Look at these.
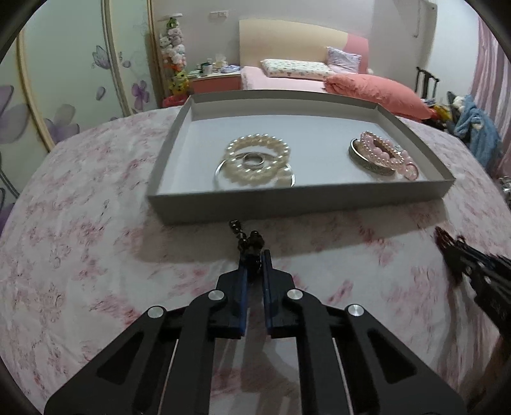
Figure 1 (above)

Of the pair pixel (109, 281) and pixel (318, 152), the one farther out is pixel (318, 152).
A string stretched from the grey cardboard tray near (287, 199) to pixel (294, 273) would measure 2 in.
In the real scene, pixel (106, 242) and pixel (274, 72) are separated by 69 in, point to point.
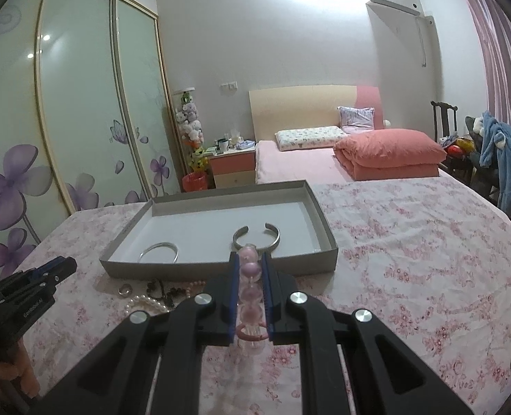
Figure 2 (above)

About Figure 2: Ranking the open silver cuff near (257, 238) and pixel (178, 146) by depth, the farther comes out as pixel (178, 146).
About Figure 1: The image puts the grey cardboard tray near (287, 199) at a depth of 5 in.
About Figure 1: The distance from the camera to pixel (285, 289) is 3 in.
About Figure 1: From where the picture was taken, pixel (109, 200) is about 6 in away.
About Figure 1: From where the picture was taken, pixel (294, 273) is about 5 in away.
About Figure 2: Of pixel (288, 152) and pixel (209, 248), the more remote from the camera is pixel (288, 152).
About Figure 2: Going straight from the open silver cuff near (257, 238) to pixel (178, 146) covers 91 in.
